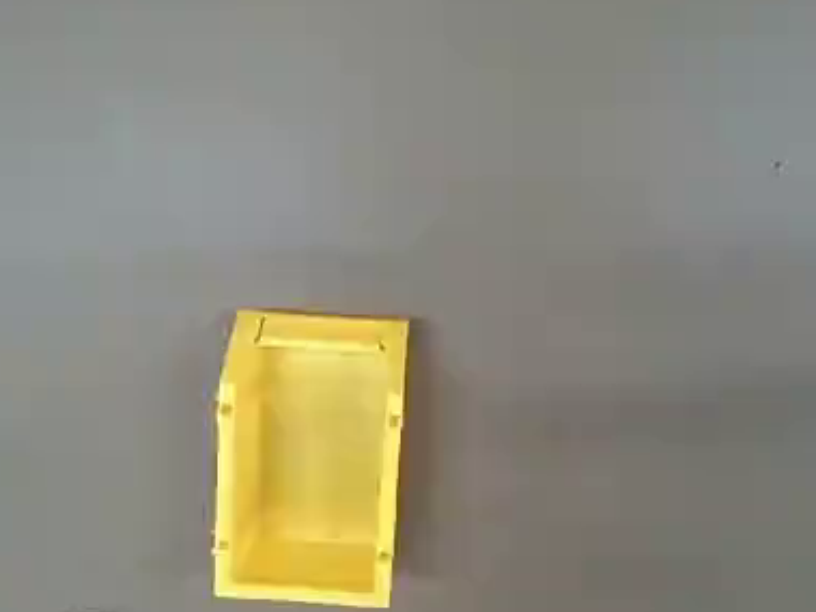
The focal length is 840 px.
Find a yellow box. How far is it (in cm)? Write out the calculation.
Location: (311, 391)
Edges: (298, 600), (315, 314)
Size in the image = √((315 - 298)² + (600 - 314)²) = 287 px
Real size ≈ 18.8 cm
Distance = focal length × real size / size in the image = 840 × 18.8 / 287 = 55.0 cm
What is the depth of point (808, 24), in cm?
54.2
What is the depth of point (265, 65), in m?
0.551
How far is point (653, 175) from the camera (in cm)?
56.0
